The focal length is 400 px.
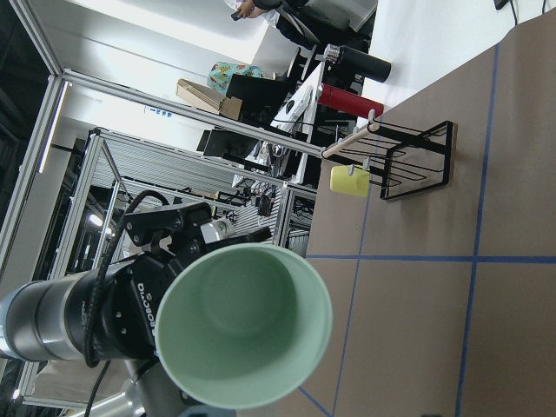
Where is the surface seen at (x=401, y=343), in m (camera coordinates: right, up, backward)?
(0.244, -0.270, -0.792)

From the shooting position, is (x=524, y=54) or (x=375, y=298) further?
(x=375, y=298)

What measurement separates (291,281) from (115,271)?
0.13m

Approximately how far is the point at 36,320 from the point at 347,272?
852mm

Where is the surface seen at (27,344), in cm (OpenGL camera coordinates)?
(-21.3, -11.7, -33.9)

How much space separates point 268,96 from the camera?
2.14m

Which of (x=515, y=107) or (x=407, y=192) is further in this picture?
(x=407, y=192)

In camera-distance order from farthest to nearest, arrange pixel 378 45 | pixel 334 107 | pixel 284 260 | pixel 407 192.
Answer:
pixel 378 45 → pixel 334 107 → pixel 407 192 → pixel 284 260

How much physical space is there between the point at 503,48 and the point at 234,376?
74.6 cm

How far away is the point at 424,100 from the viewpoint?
0.92 metres

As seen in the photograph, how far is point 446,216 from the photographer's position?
752 mm

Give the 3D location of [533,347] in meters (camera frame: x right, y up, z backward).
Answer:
(0.337, -0.186, -0.527)

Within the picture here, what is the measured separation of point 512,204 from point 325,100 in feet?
2.61

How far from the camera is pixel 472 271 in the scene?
0.66 meters

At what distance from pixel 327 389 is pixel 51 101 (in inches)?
46.36

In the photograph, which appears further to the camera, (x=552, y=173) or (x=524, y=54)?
(x=524, y=54)

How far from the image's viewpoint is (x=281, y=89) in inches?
82.72

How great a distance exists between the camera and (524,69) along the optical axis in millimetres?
652

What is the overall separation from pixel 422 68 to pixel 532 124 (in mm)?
618

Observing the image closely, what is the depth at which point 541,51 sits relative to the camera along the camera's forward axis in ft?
2.05

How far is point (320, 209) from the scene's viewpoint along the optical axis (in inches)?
54.77

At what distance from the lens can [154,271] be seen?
0.27 metres

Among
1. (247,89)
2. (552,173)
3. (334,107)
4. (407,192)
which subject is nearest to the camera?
(552,173)
